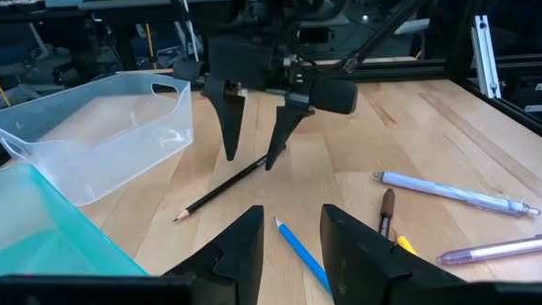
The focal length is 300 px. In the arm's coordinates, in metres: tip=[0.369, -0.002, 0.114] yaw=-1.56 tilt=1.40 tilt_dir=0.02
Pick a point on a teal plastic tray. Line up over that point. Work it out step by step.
Teal plastic tray: at (21, 227)
Where the gripper would land: below the picture
Offset right in the picture ~ -0.244 m
Offset up in the picture ~ 0.126 m
Picture right, in the arm's axes = (cos(yaw), sin(yaw)) = (cos(-1.56), sin(-1.56)) = (0.011, -1.000)
Picture up, in the arm's axes = (-sin(yaw), cos(yaw)) = (1.000, 0.011)
Move = offset right * picture right + offset up * picture up = -0.244 * (0.011, -1.000) + 0.126 * (1.000, 0.011) = (0.123, 0.245) m
Target = tip + move = (0.369, -0.002) + (0.123, 0.245) = (0.492, 0.243) m
Distance to move = sqrt(0.123**2 + 0.245**2) = 0.274 m
Lined up before the move (within 0.02 m)? 0.274 >= 0.02, so no
